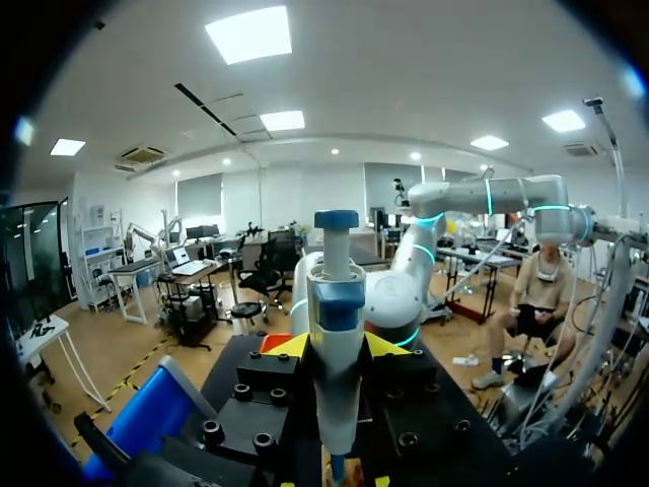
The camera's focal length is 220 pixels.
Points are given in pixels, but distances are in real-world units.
Euclidean distance point (201, 108) to point (443, 90) - 2.82 m
foreground pick, point (190, 125) vs point (201, 108) - point (201, 108)
point (443, 90) z distance from camera - 1.68 m
point (363, 72) distance to camera - 1.55 m
